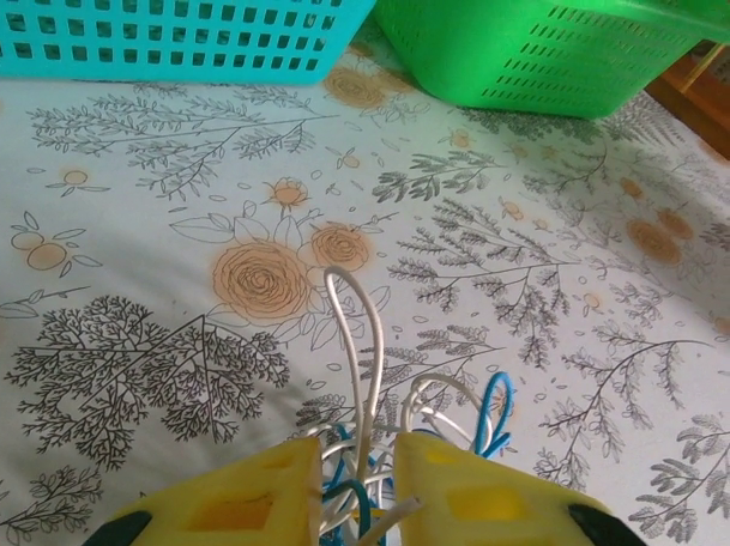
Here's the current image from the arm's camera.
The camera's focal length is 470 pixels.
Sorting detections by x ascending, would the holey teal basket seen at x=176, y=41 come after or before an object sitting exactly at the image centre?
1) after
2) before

2) before

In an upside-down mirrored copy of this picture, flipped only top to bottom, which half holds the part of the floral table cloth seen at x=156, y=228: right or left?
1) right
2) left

2) left

